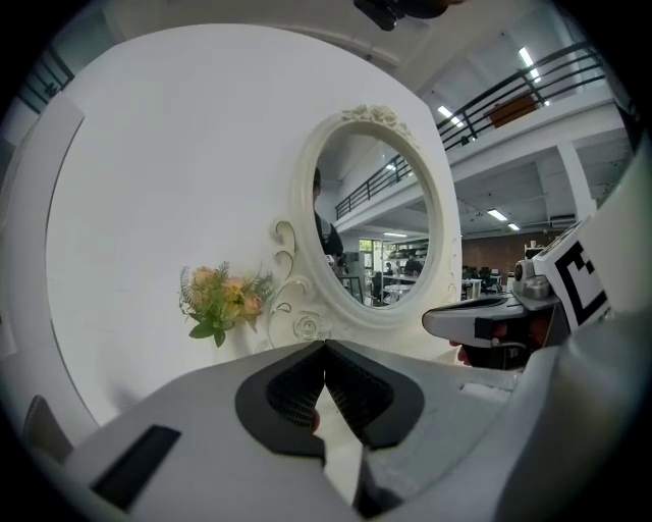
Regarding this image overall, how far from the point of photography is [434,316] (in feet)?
0.451

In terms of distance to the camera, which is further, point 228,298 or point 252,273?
point 252,273

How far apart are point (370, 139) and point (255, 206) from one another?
421 mm

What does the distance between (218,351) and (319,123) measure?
1.887ft

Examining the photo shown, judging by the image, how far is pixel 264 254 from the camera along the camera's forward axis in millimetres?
301

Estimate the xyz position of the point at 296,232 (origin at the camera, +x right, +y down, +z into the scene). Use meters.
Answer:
(-0.056, -0.058, 0.311)

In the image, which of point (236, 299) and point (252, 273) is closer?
point (236, 299)

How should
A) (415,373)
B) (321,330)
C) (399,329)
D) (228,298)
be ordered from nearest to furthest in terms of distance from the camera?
1. (415,373)
2. (228,298)
3. (321,330)
4. (399,329)

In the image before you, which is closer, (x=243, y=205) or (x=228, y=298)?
(x=228, y=298)

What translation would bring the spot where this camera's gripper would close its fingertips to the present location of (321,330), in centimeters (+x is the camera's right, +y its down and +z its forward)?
(-1.4, 10.7, 22.6)

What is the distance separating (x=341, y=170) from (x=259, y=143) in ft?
0.710

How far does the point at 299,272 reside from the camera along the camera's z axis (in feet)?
1.050

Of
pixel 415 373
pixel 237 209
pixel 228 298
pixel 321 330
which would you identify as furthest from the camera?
pixel 321 330

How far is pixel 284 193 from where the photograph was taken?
1.014 feet

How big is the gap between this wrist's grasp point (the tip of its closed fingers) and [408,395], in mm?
70

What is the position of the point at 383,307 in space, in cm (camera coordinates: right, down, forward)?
(16.4, 12.8, 40.1)

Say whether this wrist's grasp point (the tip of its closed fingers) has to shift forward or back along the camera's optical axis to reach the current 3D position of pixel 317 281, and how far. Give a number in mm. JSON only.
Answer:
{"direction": "forward", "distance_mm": 213}

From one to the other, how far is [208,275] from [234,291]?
0.163ft

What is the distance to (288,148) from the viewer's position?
31.0 centimetres

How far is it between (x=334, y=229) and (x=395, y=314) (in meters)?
0.279

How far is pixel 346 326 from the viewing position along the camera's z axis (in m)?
0.356

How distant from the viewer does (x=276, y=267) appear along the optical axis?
1.016ft

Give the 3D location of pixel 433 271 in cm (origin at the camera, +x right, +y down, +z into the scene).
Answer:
(35.9, 3.4, 44.3)

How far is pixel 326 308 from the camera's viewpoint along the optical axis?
13.37 inches

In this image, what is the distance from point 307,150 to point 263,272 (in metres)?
0.297

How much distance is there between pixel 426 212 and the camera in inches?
18.79

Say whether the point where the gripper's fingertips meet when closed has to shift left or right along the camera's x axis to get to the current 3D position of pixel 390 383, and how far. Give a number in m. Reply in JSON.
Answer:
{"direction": "right", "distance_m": 0.019}
